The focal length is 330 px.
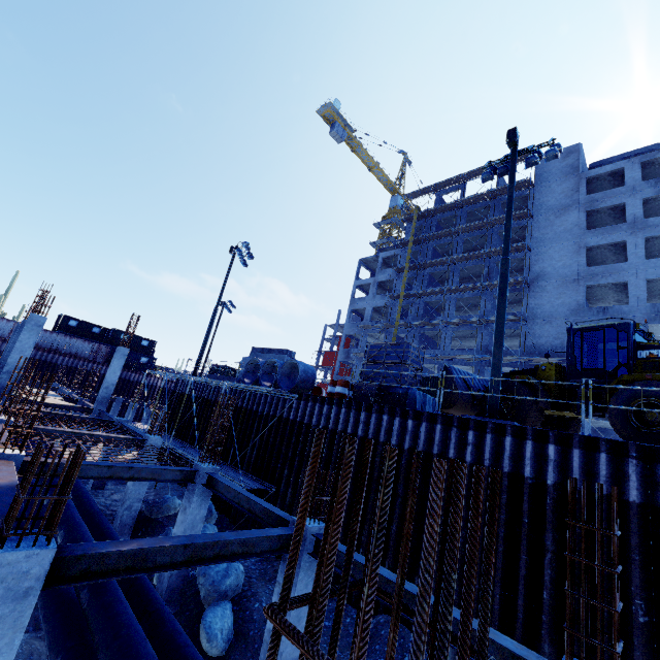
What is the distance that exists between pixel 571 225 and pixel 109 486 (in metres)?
43.2

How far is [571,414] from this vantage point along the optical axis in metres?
12.0

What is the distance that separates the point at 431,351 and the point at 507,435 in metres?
29.9

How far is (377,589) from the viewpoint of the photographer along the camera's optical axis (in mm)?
1298

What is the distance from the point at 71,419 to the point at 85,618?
489 inches

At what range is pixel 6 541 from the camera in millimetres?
3941

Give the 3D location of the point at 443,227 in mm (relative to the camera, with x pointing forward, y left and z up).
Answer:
(46312, -15992, 14400)

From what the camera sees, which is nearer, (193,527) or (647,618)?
(647,618)

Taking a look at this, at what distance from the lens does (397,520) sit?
10250 millimetres

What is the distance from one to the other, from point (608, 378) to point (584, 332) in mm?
2109

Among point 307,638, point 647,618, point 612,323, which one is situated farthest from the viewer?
point 612,323

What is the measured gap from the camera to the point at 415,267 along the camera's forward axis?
42906 mm

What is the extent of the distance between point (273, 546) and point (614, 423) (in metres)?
9.87

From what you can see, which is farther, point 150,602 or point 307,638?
point 150,602

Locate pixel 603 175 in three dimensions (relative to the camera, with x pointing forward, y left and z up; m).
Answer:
(33.19, -27.54, 15.50)

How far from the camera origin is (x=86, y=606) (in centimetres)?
678

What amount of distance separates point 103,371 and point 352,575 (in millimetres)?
46154

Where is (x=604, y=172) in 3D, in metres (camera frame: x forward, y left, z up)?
(32.28, -26.88, 15.38)

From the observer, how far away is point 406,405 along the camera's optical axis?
40.9 ft

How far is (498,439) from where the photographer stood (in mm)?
9273

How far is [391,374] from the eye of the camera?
13.3 meters

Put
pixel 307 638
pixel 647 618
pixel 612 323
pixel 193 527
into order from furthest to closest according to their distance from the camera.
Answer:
pixel 612 323 > pixel 193 527 > pixel 647 618 > pixel 307 638
